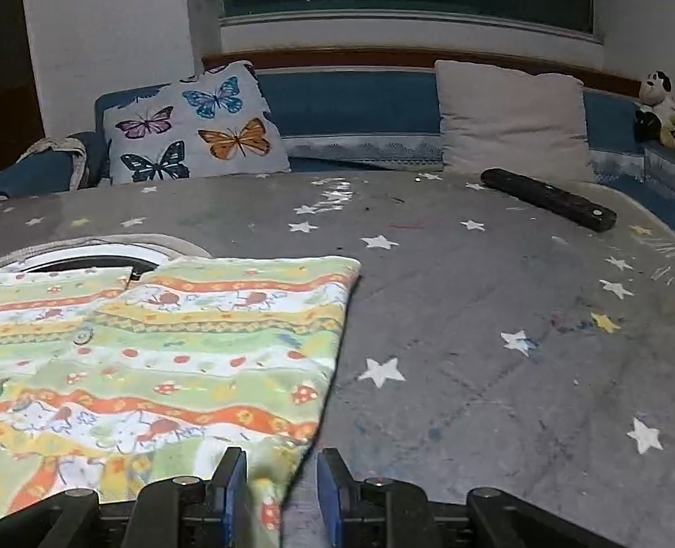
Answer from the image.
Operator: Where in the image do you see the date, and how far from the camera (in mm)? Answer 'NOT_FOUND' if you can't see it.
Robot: NOT_FOUND
Operator: Is the spot at (197, 33) out past 4300 mm from the camera?
Robot: no
Operator: grey star-print table visible?
Robot: yes
Operator: How far is the spot at (192, 256) from where the picture was taken in mm?
Robot: 379 mm
